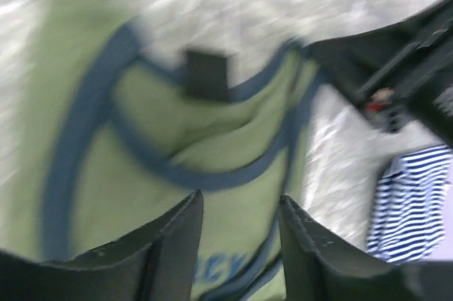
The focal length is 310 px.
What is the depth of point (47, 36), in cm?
17.8
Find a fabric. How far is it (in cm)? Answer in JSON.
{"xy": [117, 146], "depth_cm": 21.3}
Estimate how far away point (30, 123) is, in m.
0.180
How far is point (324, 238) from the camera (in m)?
0.092
